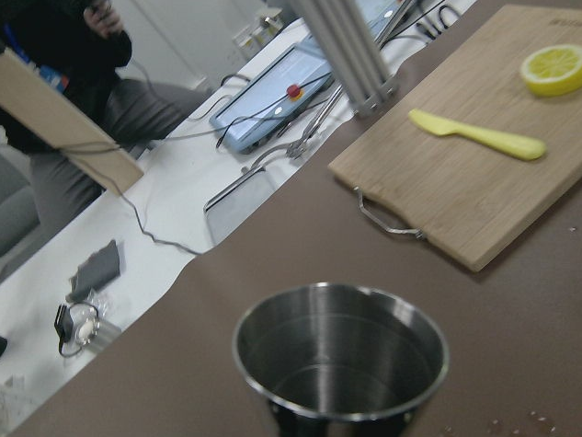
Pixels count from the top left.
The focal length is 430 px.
- Along the viewing direction, how far away is the spot at pixel (231,384)?
1: 764 millimeters
2: 398 millimeters
- 2: 398 millimeters
- What depth would a depth sensor at the camera report for the spot at pixel (156,322)?
1: 823 millimeters
2: 489 millimeters
- 2: 489 millimeters
- Determine the distance from the spot at pixel (231,384) to the spot at pixel (222,325).
1: 322 millimeters
2: 113 millimeters
3: 191 millimeters
4: 67 millimeters
- 4: 67 millimeters
- How far apart, point to point, are the spot at pixel (316,184) and the spot at pixel (273,210)?
1: 24 millimeters
2: 62 millimeters
3: 38 millimeters
- 2: 62 millimeters
- The spot at pixel (185,112) to the spot at pixel (156,322), how far?
1: 1197 millimeters
2: 680 millimeters
3: 387 millimeters
- 2: 680 millimeters
- Can you tell how far the spot at pixel (316,184) is from the camera?
1: 285 millimeters
2: 526 millimeters
- 2: 526 millimeters
- how far away is the spot at pixel (222,325) from the camera in this shot
1: 260 millimeters
2: 446 millimeters
- 2: 446 millimeters
- The spot at pixel (185,112) and the spot at pixel (163,235): which one is nearer to the camera?
1: the spot at pixel (163,235)
2: the spot at pixel (185,112)
- 1: the spot at pixel (163,235)
